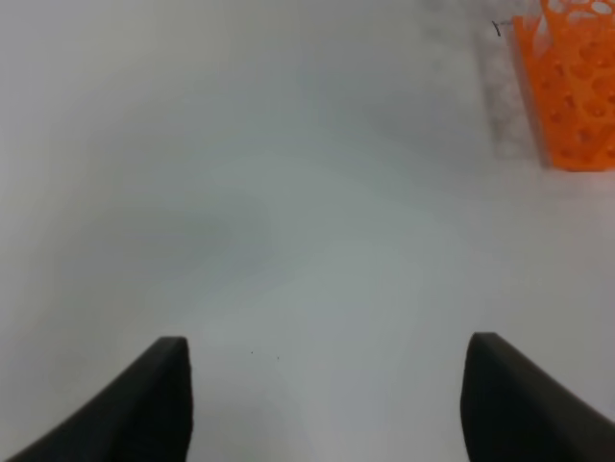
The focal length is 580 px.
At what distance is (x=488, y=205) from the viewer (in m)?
0.44

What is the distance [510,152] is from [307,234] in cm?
18.0

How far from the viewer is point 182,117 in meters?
0.48

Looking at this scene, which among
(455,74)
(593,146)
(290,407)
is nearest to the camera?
(290,407)

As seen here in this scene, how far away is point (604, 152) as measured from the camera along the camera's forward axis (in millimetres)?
437

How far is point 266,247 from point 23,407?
0.18m

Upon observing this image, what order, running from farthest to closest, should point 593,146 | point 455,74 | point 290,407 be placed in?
point 455,74
point 593,146
point 290,407

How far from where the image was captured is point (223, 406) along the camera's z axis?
0.36m

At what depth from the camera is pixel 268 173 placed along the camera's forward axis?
45.1cm

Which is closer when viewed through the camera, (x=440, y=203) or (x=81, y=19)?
(x=440, y=203)

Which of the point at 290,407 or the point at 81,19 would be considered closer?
the point at 290,407

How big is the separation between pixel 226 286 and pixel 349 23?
290 millimetres

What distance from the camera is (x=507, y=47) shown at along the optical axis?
53.5 cm

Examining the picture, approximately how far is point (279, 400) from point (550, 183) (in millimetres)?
265

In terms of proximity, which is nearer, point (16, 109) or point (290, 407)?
point (290, 407)

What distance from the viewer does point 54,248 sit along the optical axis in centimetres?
41.1

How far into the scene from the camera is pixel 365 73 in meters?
0.51

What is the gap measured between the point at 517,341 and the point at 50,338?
301 mm

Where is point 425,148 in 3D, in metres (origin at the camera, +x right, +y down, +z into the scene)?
(0.095, -0.064, 0.470)

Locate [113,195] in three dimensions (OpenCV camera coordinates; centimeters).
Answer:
(-14.3, -2.4, 43.7)

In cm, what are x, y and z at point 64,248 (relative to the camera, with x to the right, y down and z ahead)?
(-16.9, 1.4, 41.2)

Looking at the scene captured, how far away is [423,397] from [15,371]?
0.828 feet

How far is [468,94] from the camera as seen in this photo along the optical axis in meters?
0.50
